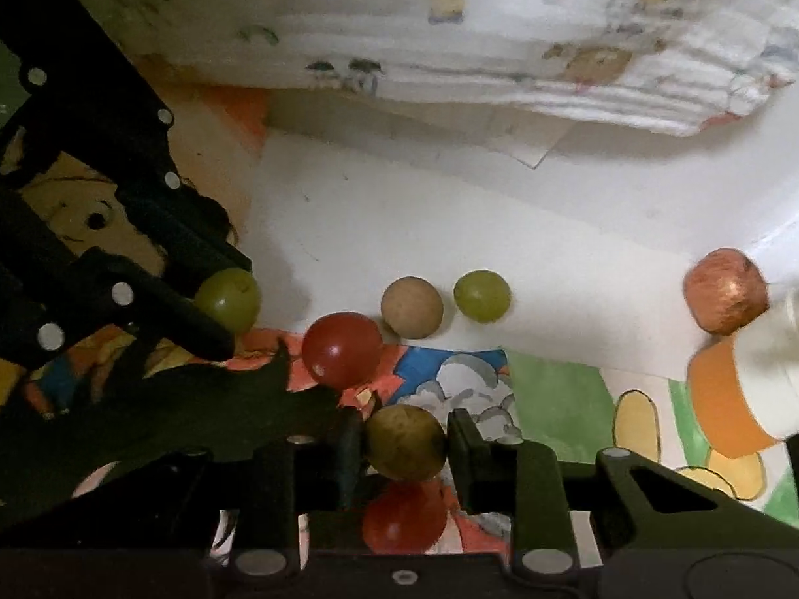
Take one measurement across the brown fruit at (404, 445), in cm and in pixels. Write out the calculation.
Actual span ≈ 2.4 cm
Edge pixels: (404, 404), (404, 481)
Span in pixels = 481 - 404 = 77 px
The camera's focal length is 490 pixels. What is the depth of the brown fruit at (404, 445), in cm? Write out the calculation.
Depth = focal length × actual span / span in pixels = 490 × 2.4 / 77 = 15.3 cm
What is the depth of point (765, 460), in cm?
26.5
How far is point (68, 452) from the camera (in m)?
0.14
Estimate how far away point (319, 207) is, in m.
0.24
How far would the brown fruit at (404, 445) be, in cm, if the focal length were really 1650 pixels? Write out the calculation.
Depth = focal length × actual span / span in pixels = 1650 × 2.4 / 77 = 51.4 cm
